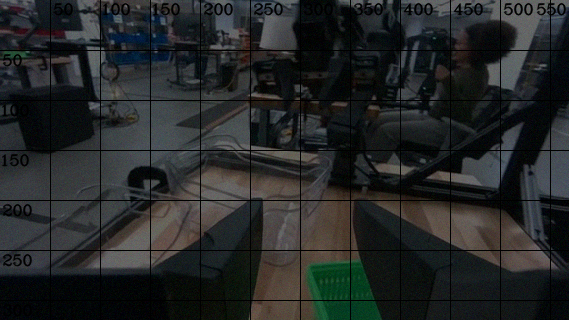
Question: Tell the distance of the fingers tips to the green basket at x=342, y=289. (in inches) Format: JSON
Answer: {"answer_in": 11.2}

